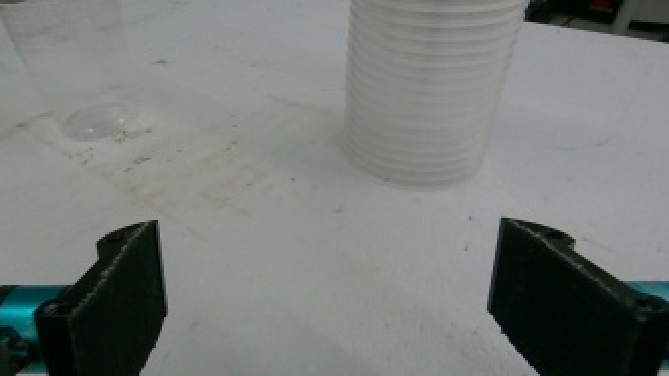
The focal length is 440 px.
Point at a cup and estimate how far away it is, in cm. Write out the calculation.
Position in the image: (61, 19)
Endpoints: (28, 69), (119, 21)
Span in the image = sqrt((119 - 28)^2 + (69 - 21)^2) = 103 px
Real span: about 5.3 cm
Distance from the camera = focal length * real span / span in the image = 440 * 5.3 / 103 = 22.6 cm
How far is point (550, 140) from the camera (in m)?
0.23
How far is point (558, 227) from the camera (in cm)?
17.9
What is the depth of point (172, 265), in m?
0.17
